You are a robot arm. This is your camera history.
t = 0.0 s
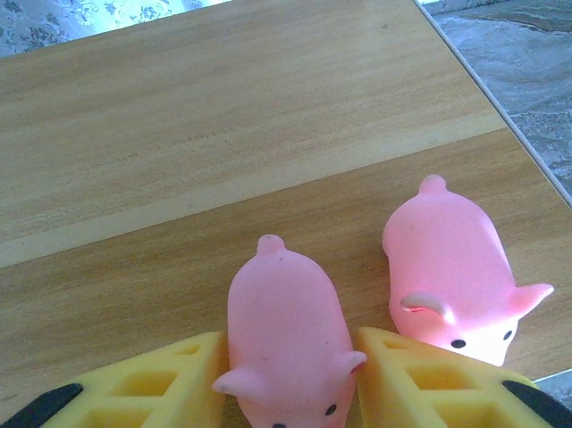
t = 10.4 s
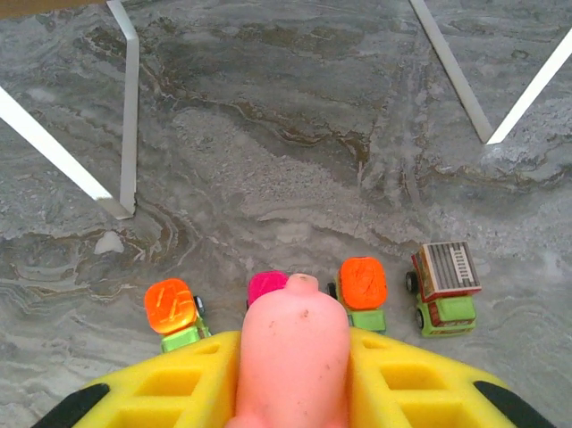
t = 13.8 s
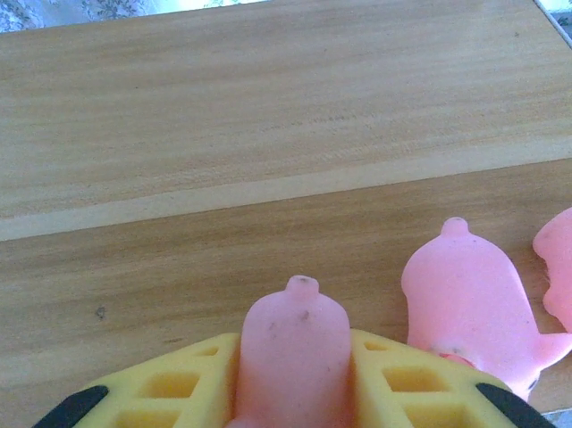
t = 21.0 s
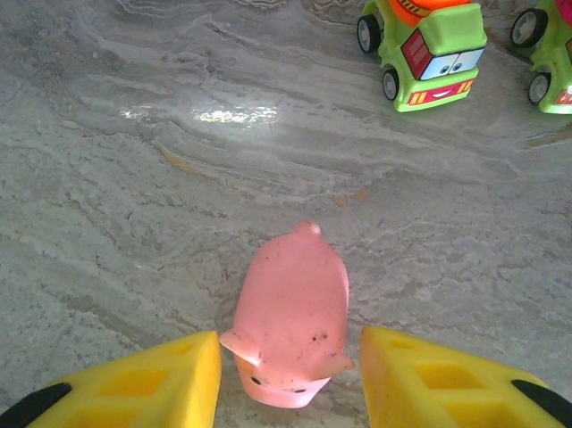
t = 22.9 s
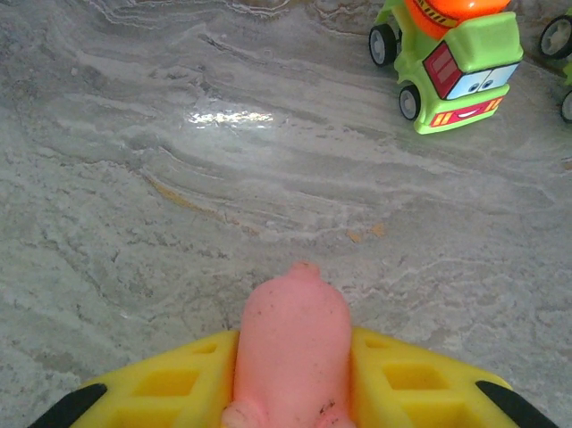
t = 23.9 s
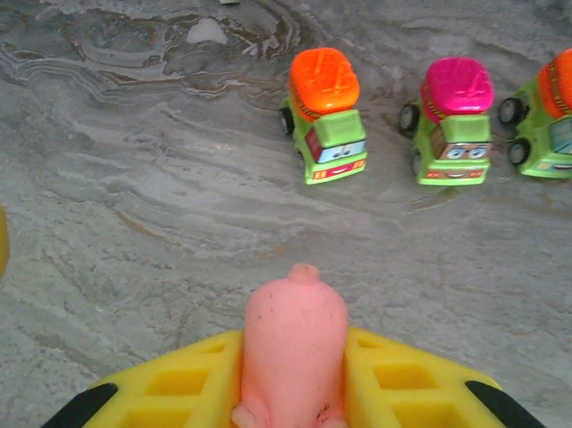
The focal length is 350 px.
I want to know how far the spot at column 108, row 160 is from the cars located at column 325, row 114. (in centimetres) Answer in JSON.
{"estimate_cm": 10.5}
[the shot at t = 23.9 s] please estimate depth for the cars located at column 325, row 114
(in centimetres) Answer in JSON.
{"estimate_cm": 13.9}
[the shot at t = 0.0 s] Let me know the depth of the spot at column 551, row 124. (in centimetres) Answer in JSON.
{"estimate_cm": 32.2}
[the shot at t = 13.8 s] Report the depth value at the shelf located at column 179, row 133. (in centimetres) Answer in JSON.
{"estimate_cm": 14.2}
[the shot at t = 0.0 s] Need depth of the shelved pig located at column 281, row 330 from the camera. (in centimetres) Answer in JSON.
{"estimate_cm": 7.4}
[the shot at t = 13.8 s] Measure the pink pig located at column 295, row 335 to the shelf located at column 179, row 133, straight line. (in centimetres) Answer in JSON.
{"estimate_cm": 10.1}
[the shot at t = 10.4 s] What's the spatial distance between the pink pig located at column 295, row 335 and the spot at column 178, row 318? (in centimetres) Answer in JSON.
{"estimate_cm": 13.6}
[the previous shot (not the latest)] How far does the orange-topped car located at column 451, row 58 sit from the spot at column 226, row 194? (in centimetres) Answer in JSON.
{"estimate_cm": 7.4}
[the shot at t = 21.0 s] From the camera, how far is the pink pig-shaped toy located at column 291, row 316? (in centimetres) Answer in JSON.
{"estimate_cm": 8.7}
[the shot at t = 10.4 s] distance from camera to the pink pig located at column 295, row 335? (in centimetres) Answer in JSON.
{"estimate_cm": 7.4}
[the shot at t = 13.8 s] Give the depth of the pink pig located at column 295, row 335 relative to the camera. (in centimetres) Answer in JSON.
{"estimate_cm": 7.4}
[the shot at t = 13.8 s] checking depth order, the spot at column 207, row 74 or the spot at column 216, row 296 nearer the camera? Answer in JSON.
{"estimate": "spot at column 216, row 296"}
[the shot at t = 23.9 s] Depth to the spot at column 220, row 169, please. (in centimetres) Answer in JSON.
{"estimate_cm": 16.5}
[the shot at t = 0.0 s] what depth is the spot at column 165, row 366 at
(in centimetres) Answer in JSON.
{"estimate_cm": 7.1}
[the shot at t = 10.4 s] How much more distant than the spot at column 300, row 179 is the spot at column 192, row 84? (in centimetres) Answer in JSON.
{"estimate_cm": 4.9}
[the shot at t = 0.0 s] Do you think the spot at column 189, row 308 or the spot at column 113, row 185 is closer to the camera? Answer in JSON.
{"estimate": "spot at column 189, row 308"}
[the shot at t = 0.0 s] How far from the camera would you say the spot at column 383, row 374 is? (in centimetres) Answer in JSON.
{"estimate_cm": 6.8}
